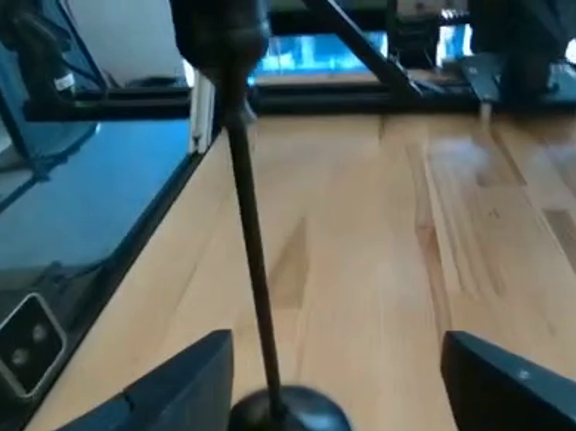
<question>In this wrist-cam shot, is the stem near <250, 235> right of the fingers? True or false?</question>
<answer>False.</answer>
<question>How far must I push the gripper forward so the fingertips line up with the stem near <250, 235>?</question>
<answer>Close to 0.052 meters.</answer>
